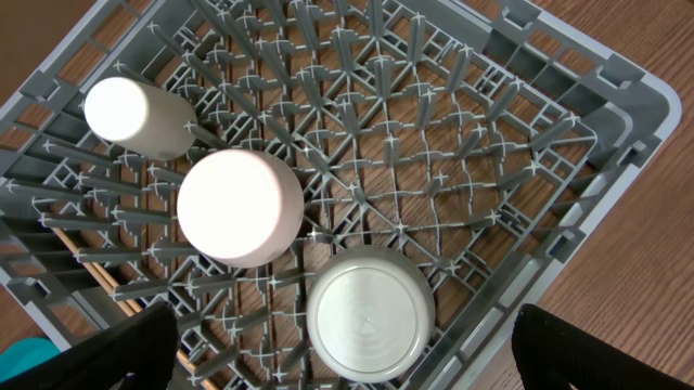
What's the remaining forward stroke to the small white cup at 138,115 (centimeters)?
23.4cm in the pointing direction.

Compared with the jaws, is the small white cup at 138,115 on the left or the right?
The small white cup at 138,115? left.

